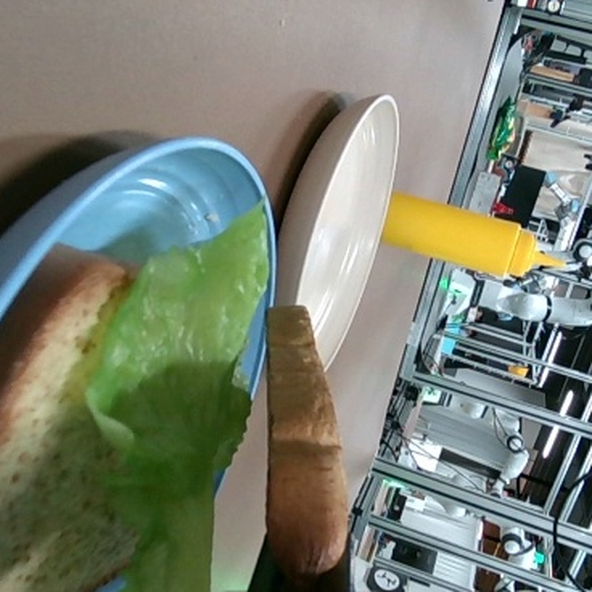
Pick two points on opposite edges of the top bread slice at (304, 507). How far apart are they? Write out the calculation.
Real size ≈ 1.7 cm
Endpoints: (267, 507), (346, 507)
Apparent size = 346 - 267 = 79 px
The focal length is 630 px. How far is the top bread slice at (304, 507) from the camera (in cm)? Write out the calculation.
Depth = focal length × real size / apparent size = 630 × 1.7 / 79 = 13.6 cm
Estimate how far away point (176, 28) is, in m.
0.20
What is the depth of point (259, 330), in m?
0.28
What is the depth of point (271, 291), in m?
0.29
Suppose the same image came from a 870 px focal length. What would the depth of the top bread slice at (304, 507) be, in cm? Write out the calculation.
Depth = focal length × real size / apparent size = 870 × 1.7 / 79 = 18.7 cm
